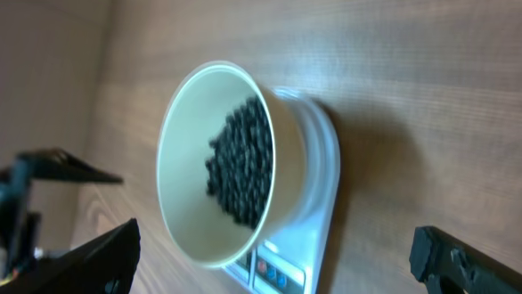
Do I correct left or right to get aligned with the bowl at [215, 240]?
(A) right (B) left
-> B
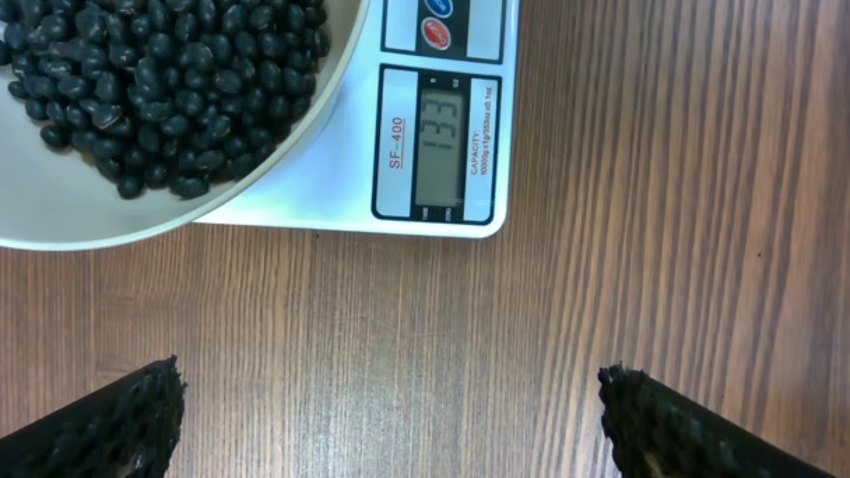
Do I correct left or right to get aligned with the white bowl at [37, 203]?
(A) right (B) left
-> B
